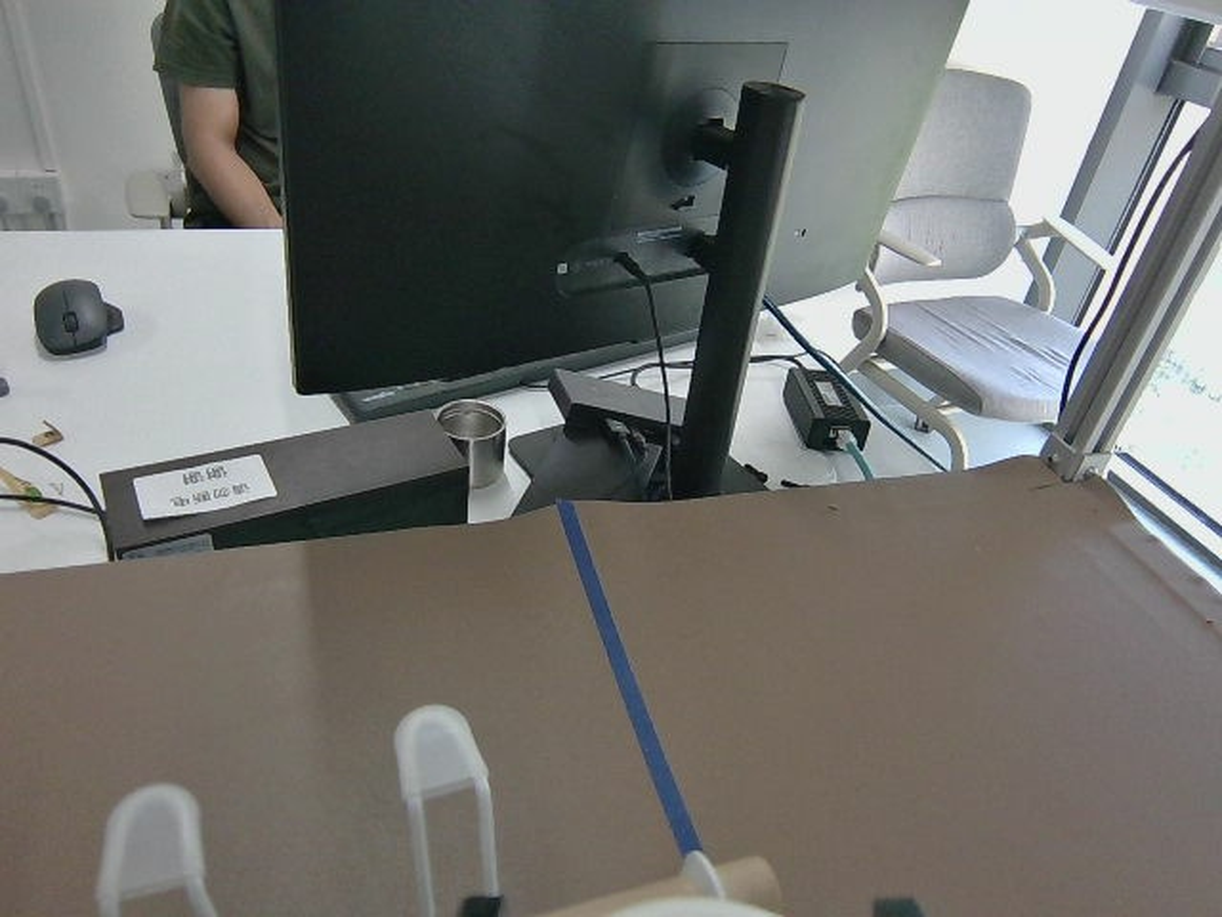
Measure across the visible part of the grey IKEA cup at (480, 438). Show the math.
Actual span ≈ 7.1 cm
Edge pixels: (461, 399), (499, 476)
Span in pixels = √((499 - 461)² + (476 - 399)²) = 86 px
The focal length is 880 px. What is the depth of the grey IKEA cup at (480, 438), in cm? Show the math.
Distance from the camera = focal length × actual span / span in pixels = 880 × 7.1 / 86 = 72.7 cm
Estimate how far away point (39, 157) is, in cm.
198.5
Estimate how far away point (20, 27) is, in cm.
183.7
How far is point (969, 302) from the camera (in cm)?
191.4
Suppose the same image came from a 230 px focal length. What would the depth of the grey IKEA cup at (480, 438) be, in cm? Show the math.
Distance from the camera = focal length × actual span / span in pixels = 230 × 7.1 / 86 = 19.0 cm
